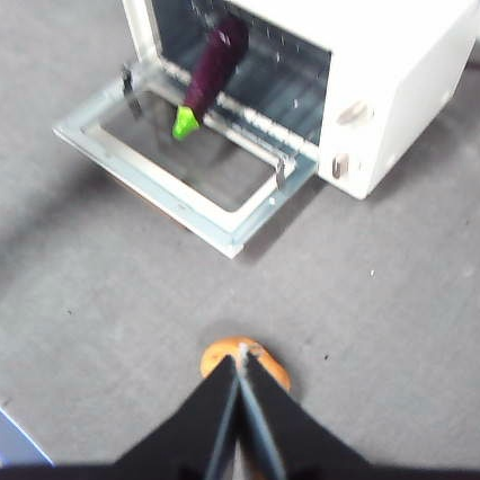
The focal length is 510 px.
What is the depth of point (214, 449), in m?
0.085
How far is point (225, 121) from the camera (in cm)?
62.8
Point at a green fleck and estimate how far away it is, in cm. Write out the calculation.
Position in the image: (185, 124)
Edges: (182, 139), (190, 108)
Size in pixels = √((190 − 182)² + (139 − 108)²) = 32 px
True size ≈ 3.4 cm
Distance = focal length × true size / size in pixels = 510 × 3.4 / 32 = 54.2 cm
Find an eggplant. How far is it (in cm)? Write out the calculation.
Position in the image: (228, 42)
Edges: (194, 70), (222, 87)
Size in pixels = √((222 − 194)² + (87 − 70)²) = 33 px
True size ≈ 3.7 cm
Distance = focal length × true size / size in pixels = 510 × 3.7 / 33 = 57.2 cm
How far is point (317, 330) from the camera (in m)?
0.541
